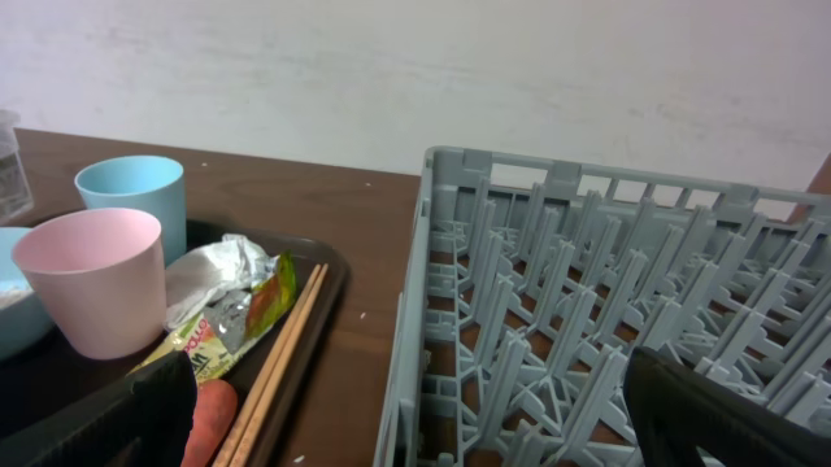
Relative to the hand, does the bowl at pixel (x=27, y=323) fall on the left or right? left
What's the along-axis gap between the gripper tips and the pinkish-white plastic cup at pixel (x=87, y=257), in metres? 0.183
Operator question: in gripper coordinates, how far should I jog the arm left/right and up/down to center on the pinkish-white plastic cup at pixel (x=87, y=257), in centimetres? left 22.6 / down 6.5
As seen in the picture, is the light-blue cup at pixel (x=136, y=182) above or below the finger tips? above
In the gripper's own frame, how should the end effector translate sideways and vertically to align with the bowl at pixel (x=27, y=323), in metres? left 0.256 / down 0.100
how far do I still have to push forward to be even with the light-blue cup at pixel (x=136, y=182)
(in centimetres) 27.1
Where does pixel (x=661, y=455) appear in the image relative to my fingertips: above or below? below
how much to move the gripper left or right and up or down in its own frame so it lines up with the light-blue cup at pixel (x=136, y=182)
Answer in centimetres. left 23.8 / down 3.9
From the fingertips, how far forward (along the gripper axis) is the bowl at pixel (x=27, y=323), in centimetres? 15.3
